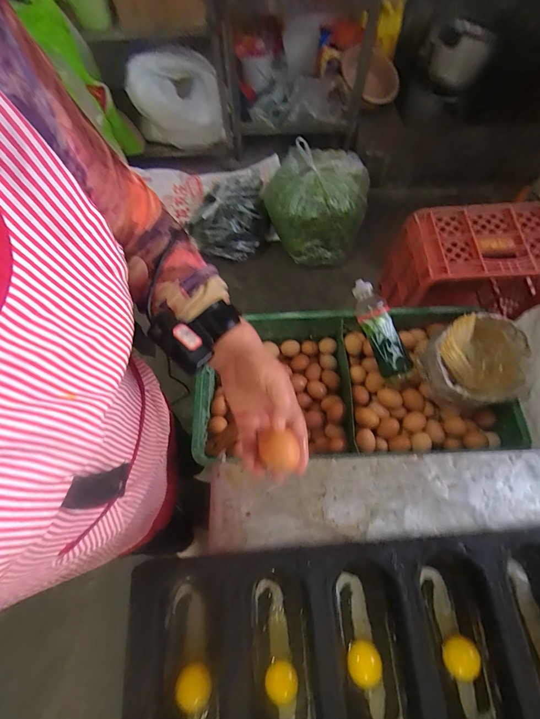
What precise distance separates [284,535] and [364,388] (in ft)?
1.309

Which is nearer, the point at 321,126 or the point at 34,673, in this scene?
the point at 34,673

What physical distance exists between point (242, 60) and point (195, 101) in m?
0.330

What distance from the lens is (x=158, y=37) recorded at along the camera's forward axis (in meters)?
1.102

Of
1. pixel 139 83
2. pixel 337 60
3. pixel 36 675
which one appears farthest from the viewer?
pixel 337 60

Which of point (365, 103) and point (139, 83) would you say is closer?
point (139, 83)

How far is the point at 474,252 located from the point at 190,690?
0.833 meters

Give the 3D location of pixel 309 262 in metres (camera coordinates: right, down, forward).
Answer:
(0.170, -0.420, 1.430)

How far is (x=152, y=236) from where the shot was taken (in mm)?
347

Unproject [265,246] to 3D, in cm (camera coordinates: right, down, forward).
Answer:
(-2.1, -51.1, 149.3)

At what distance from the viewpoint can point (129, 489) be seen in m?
0.387

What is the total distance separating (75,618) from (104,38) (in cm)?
195.2

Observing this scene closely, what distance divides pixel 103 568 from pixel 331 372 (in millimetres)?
1027

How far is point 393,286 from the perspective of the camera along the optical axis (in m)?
0.889

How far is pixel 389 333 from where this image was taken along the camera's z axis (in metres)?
0.684

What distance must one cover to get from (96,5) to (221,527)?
1.605 metres

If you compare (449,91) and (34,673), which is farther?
(449,91)

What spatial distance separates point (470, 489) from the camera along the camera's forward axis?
1.417ft

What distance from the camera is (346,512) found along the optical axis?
1.391 ft

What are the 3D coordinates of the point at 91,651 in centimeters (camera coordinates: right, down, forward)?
(-56.1, 91.7, 103.8)

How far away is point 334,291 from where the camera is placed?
140.9 cm

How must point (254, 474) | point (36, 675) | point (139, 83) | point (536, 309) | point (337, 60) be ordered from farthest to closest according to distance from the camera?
point (337, 60) → point (139, 83) → point (36, 675) → point (536, 309) → point (254, 474)

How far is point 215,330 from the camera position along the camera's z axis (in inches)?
14.15
